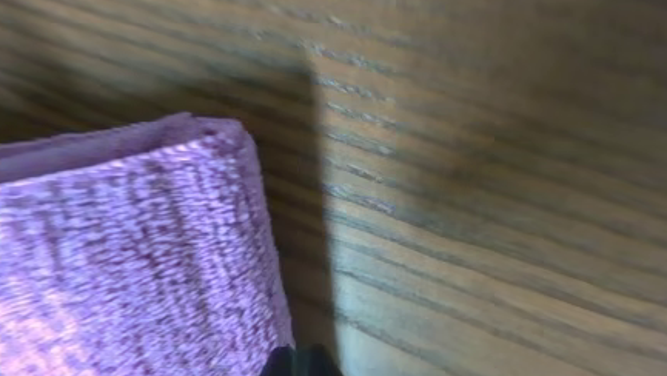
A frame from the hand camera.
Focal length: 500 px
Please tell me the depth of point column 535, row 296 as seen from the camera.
about 0.128 m
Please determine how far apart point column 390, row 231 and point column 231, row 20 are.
about 0.067 m
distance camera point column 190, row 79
about 0.131 m
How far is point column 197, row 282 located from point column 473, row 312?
about 0.071 m
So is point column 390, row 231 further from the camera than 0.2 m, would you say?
no
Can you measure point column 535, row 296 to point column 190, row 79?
about 0.104 m
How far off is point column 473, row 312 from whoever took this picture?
about 0.132 m
